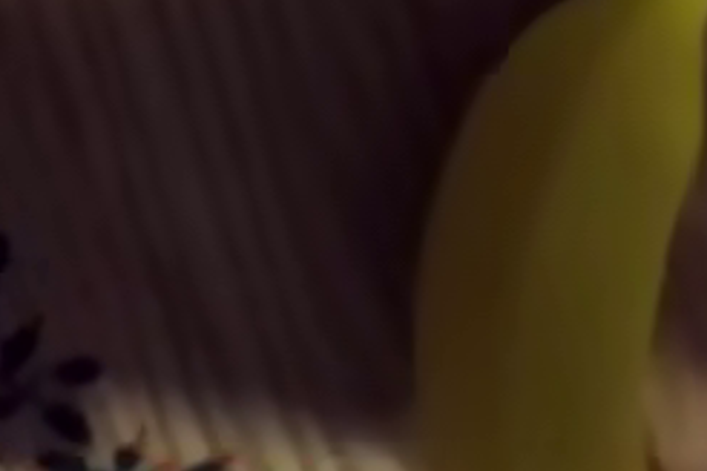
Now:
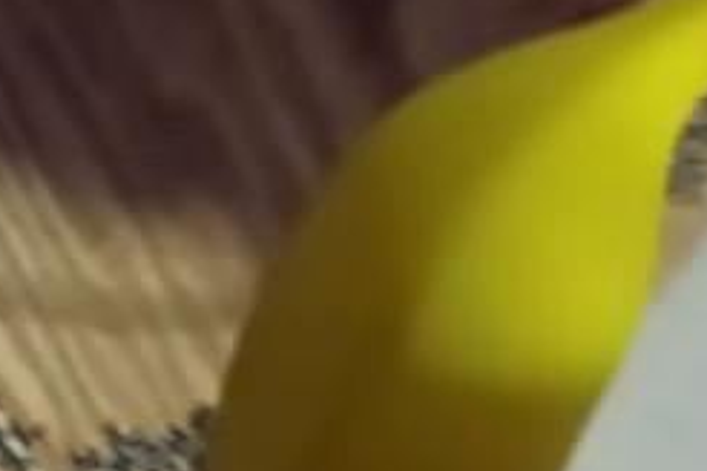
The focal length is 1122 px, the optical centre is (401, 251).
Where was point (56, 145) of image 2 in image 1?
hidden
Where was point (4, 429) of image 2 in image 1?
out of view
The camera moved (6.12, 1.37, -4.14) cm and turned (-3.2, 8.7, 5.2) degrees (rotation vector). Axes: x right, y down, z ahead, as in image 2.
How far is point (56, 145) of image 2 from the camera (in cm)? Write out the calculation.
Match in image 1: hidden, so can't triangulate
Depth ~ 21.5 cm
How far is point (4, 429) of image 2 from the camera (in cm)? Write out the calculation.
Match in image 1: out of view, so can't triangulate
Depth ~ 23.2 cm
